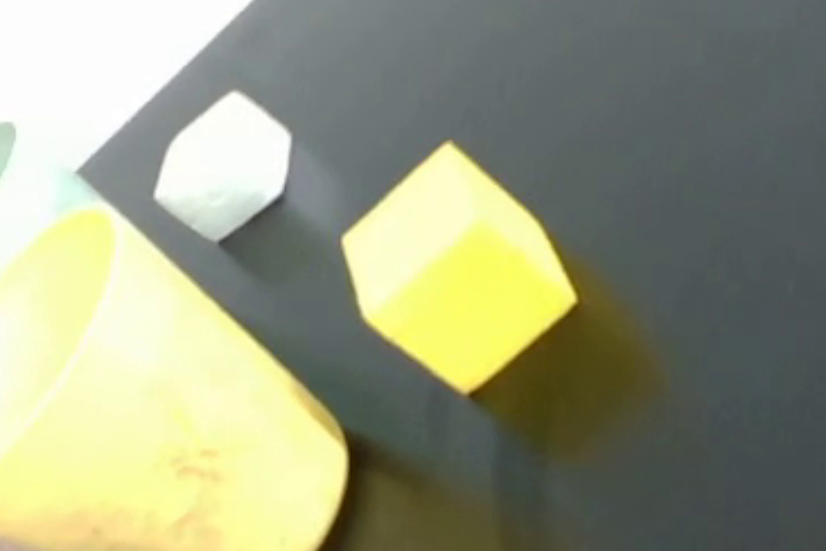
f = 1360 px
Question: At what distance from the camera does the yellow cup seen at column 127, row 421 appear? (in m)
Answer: It's 0.288 metres away.

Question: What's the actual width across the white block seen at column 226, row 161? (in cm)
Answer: Somewhere near 4.8 centimetres.

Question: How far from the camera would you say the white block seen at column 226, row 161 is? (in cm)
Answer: 45.6 centimetres from the camera.

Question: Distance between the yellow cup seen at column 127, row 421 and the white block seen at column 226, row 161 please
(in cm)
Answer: Around 18.3 centimetres, point to point.

